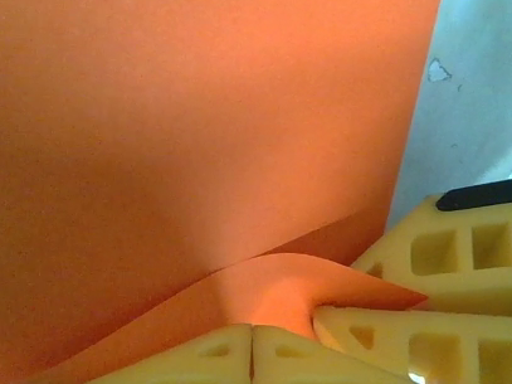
Relative to the gripper, the orange sheet at (140, 73) is on the left.
Measured sideways from the fingers, the position of the white fleck at (437, 73) is 0.046 m to the right.
Relative to where the jaws point in the wrist view, the orange sheet at (140, 73) is 0.053 m up.
Moving straight along its axis, the tool tip reaches the level of the white fleck at (437, 73) after 0.053 m.
